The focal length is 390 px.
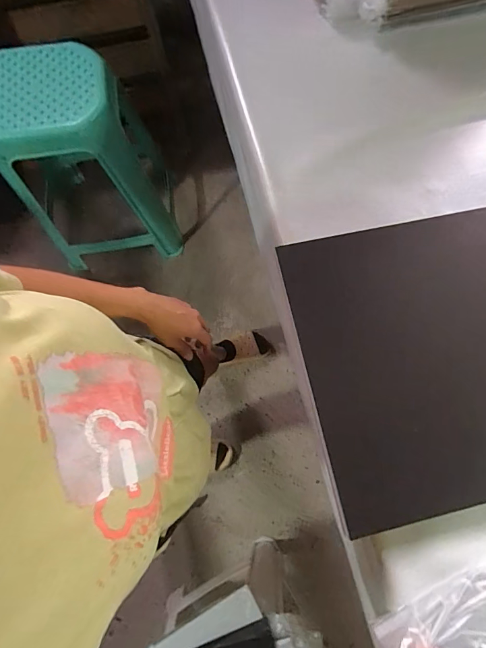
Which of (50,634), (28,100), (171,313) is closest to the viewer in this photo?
(50,634)

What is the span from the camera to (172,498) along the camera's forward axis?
1.468ft

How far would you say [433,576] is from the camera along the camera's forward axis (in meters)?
0.442

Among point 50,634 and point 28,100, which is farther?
point 28,100

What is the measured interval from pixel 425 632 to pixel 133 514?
39.4cm

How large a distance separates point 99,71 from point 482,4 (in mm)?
789

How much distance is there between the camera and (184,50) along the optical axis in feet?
3.975

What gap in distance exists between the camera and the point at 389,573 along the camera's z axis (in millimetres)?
449

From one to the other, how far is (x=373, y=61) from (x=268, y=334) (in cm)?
87.6

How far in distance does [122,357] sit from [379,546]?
0.385m

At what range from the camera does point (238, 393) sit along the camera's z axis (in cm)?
128.7

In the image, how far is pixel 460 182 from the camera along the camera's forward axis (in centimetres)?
57.8

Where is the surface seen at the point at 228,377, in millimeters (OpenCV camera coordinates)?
(-45, 179, 1287)

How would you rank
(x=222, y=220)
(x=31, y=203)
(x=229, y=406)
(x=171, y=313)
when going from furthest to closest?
(x=222, y=220) > (x=229, y=406) > (x=31, y=203) > (x=171, y=313)

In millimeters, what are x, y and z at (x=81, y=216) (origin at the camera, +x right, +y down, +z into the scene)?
(-621, -416, 1549)

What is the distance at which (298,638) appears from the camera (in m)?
0.620

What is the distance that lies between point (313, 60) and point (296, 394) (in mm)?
919

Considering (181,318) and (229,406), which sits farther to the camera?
(229,406)

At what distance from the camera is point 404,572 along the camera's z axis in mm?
445

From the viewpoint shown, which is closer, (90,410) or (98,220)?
(90,410)

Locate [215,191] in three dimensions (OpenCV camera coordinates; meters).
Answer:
(-0.099, -0.500, 1.466)

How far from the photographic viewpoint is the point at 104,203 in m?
1.540

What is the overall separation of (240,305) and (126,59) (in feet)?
2.864
